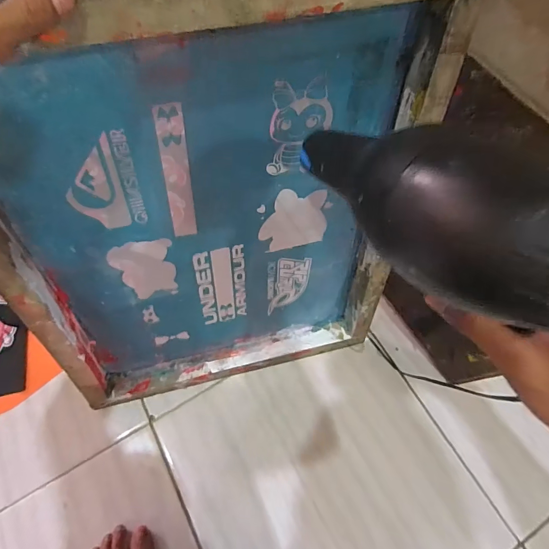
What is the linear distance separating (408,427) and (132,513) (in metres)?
0.434

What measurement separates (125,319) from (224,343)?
0.184 metres

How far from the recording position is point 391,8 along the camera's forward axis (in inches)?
11.58

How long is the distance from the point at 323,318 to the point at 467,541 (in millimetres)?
355

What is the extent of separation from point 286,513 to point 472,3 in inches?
25.22

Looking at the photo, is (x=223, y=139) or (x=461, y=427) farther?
(x=461, y=427)

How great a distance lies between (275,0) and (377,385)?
59.6 centimetres

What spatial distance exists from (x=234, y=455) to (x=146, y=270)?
0.353m

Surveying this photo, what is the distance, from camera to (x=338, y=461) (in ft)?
2.063

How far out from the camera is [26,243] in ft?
1.139

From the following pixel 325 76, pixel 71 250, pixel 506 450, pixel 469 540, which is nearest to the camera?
pixel 325 76

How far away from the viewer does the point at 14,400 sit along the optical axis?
58.3cm

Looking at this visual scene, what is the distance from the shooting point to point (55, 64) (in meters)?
0.241

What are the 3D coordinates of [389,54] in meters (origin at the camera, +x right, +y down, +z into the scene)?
(0.104, -0.203, 0.328)

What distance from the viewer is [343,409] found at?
655mm

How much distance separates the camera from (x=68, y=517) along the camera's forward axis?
54.1 centimetres

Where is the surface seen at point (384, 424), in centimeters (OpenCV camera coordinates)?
(17.1, 23.3, 65.6)

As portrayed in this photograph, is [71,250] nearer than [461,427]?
Yes

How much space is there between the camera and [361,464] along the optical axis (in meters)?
0.633

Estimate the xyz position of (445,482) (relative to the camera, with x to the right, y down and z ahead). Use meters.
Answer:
(0.250, 0.302, 0.632)

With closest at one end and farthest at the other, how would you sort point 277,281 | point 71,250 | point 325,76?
point 325,76, point 71,250, point 277,281

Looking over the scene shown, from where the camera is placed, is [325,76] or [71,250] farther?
[71,250]

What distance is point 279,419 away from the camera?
2.066ft
